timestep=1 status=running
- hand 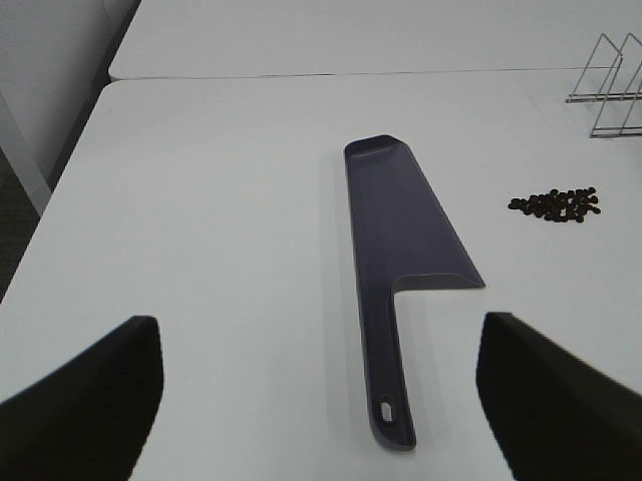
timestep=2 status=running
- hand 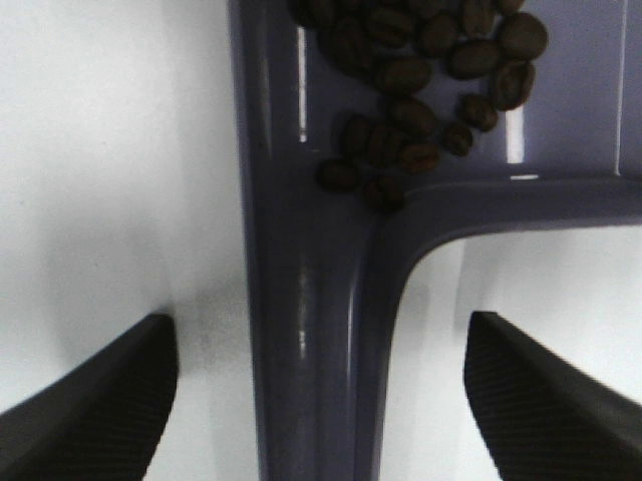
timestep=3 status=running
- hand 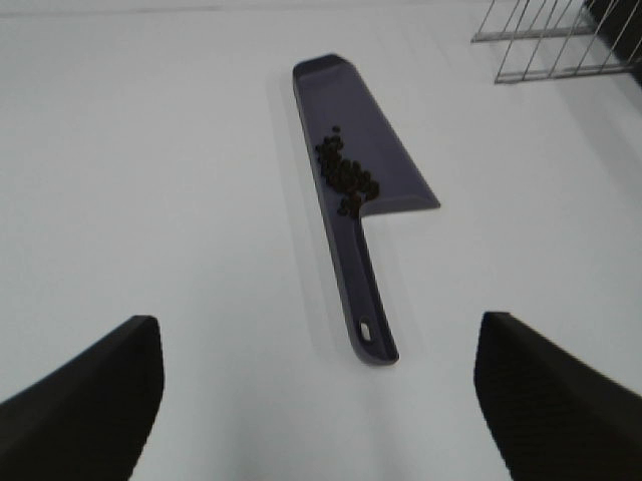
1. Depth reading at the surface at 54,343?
37.6 cm
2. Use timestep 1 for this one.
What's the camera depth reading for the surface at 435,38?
77.4 cm
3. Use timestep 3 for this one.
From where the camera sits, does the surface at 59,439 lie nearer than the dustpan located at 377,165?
Yes
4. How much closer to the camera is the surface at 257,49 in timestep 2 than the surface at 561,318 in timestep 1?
31.3 cm
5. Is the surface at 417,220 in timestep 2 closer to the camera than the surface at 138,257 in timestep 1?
Yes
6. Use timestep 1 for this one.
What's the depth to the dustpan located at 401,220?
50.9 cm
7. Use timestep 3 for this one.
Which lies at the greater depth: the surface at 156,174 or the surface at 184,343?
The surface at 156,174
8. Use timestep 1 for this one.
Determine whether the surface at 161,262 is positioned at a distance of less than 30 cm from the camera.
No
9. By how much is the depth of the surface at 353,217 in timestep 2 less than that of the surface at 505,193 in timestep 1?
39.9 cm
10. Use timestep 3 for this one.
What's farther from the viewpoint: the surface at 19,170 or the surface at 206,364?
The surface at 19,170
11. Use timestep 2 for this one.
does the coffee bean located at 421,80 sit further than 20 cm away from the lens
No
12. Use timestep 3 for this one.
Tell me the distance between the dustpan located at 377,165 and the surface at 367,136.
4.0 cm
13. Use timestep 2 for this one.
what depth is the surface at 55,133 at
11.0 cm
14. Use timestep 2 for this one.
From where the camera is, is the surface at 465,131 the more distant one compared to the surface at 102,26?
Yes
